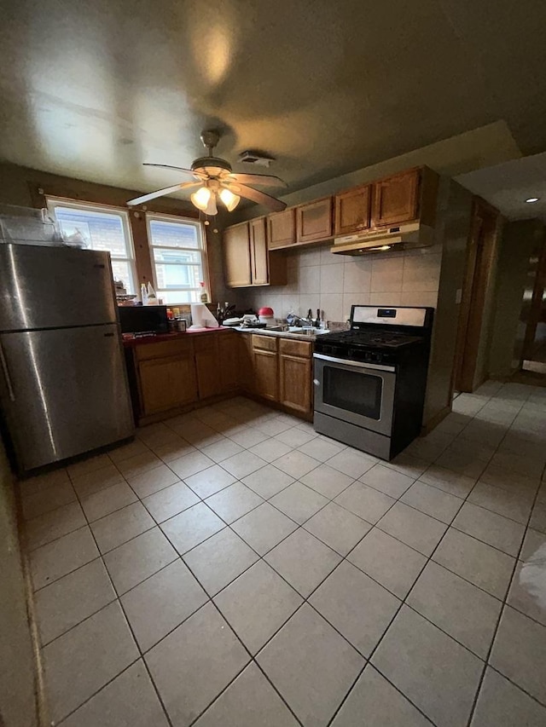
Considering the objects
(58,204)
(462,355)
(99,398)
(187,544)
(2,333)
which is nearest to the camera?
(187,544)

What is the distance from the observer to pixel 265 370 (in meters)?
3.33

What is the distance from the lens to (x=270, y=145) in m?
2.37

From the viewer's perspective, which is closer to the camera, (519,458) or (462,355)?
(519,458)

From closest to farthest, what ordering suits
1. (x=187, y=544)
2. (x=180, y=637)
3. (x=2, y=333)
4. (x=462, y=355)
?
(x=180, y=637) → (x=187, y=544) → (x=2, y=333) → (x=462, y=355)

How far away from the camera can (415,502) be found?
188cm

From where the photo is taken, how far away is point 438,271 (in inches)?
95.3

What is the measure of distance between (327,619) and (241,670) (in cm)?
39

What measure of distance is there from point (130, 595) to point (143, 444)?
4.89ft

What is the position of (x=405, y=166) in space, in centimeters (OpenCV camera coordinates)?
(115, -171, 252)

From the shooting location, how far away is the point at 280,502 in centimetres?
191

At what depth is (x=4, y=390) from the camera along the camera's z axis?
2.06 meters

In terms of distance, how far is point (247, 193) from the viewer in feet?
7.47

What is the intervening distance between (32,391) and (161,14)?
7.60 ft

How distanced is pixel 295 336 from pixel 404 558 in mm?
1957

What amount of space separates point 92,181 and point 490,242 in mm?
4609

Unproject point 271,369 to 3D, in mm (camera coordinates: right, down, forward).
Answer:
(-14, 67, 3258)

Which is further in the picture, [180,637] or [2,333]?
[2,333]

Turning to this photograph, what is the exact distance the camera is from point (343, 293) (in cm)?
315

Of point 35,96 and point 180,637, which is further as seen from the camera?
point 35,96

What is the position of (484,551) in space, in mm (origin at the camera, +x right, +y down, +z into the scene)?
(1107, 984, 1529)

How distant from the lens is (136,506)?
190cm

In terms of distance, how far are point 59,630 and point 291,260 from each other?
3.60 m
